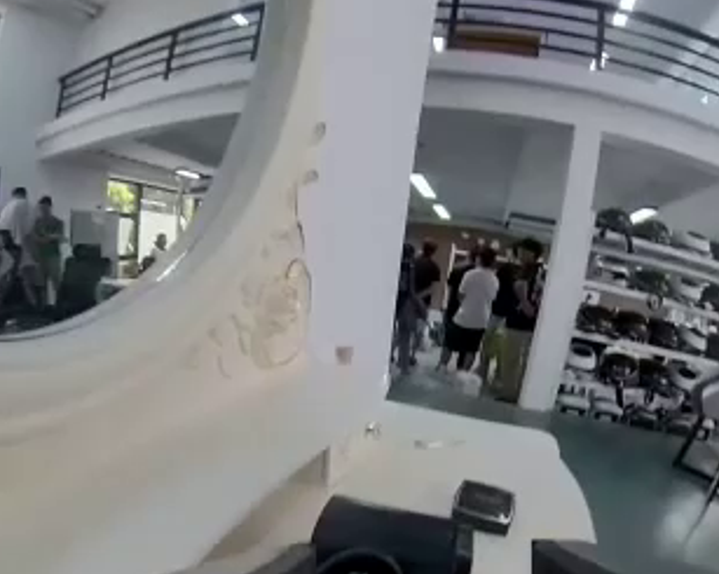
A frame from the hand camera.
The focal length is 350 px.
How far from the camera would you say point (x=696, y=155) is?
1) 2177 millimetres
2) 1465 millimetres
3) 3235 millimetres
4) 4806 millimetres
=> 1)
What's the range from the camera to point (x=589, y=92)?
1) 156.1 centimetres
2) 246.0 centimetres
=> 2)
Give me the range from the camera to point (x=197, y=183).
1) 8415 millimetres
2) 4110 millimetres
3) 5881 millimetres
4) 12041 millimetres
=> 2)
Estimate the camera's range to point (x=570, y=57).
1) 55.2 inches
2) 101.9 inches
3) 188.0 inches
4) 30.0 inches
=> 2)
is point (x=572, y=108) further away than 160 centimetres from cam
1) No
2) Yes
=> 2)
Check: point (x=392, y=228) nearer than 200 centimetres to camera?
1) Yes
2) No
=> 1)
